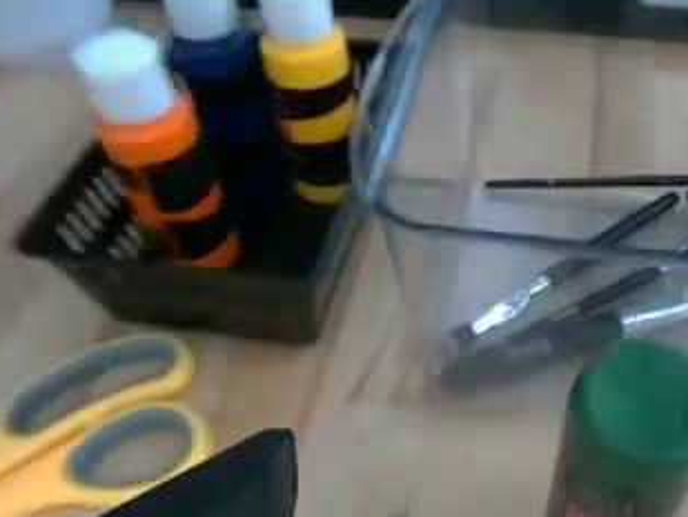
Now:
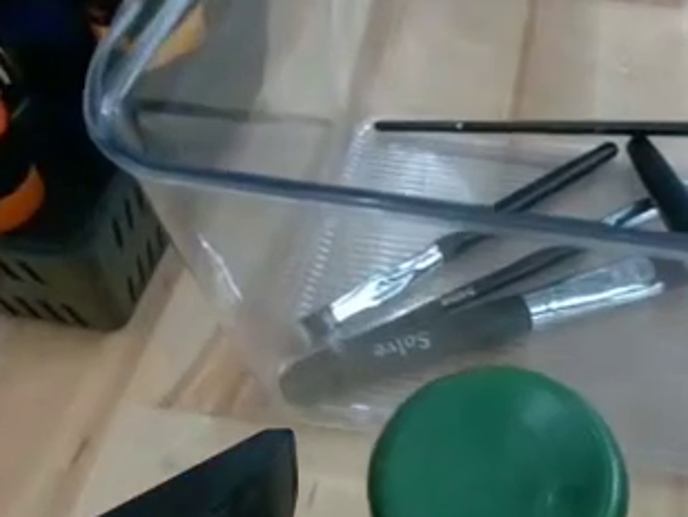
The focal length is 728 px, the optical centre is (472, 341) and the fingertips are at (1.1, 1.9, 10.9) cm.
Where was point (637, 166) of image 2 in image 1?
out of view
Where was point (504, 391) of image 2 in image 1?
[651, 356]
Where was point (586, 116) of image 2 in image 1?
[651, 171]
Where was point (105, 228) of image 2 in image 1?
[315, 270]
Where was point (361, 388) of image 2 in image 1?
[498, 383]
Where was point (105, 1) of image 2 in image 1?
[293, 101]
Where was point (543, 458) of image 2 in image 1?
[676, 393]
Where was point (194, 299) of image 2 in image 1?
[363, 320]
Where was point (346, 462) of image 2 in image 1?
[489, 437]
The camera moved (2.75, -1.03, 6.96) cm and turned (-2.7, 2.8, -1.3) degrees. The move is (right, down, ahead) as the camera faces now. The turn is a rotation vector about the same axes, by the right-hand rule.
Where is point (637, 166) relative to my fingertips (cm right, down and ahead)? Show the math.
Match in image 1: out of view, so can't triangulate
Depth ≈ 25.6 cm
Right of the camera = (x − centre x) × depth / focal length = (637 − 472) × 25.6 / 728 = 5.8 cm
Down from the camera = (y − centre y) × depth / focal length = (166 − 341) × 25.6 / 728 = -6.2 cm
From the fingertips = (right, down, depth) − fingertips = (5.8, -6.2, 25.6) − (1.1, 1.9, 10.9) = (4.7, -8.1, 14.7) cm
If I closed now, would that point be between the fingertips? no
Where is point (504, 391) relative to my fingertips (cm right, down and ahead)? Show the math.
Match in image 1: (651, 356)
Lens distortion: small
Corrected for the turn = (651, 356) rotated by (2.7, -2.8, 1.3) degrees = (614, 325)
Disparity in x = 614 − 504 = 110 px
Pixels from centre = 614 − 472 = 142 px
Depth = (focal length × move right − pixels from centre × move ahead) / disparity = (728 × 2.75 − 142 × 6.96) / 110 = (2002 − 988.32) / 110 = 1013.68 / 110 = 9.2 cm
Right of the camera = (x − centre x) × depth / focal length = (504 − 472) × 9.2 / 728 = 0.4 cm
Down from the camera = (y − centre y) × depth / focal length = (391 − 341) × 9.2 / 728 = 0.6 cm
From the fingertips = (right, down, depth) − fingertips = (0.4, 0.6, 9.2) − (1.1, 1.9, 10.9) = (-0.7, -1.3, -1.7) cm
If I closed now, would that point be between the fingertips? maybe
